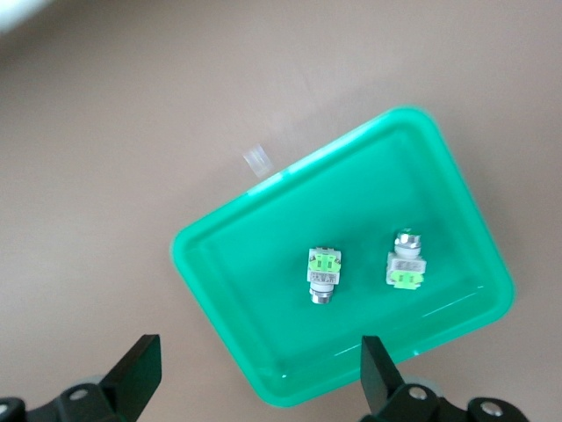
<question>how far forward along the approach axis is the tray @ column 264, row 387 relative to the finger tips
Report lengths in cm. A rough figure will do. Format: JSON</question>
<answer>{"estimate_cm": 25}</answer>
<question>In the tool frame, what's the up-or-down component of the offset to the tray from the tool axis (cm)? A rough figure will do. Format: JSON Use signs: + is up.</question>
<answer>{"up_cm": -18}</answer>
